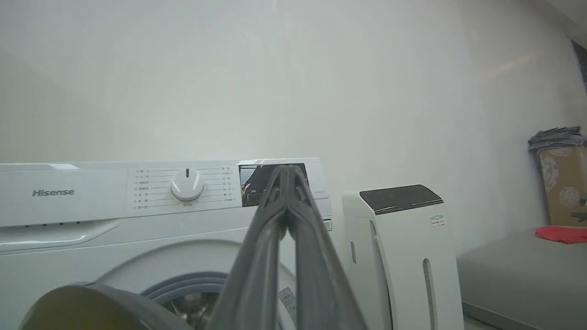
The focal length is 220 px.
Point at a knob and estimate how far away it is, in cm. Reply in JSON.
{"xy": [186, 185], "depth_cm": 40.6}
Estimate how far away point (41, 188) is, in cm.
34.2
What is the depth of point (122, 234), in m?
0.363
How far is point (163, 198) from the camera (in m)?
0.398
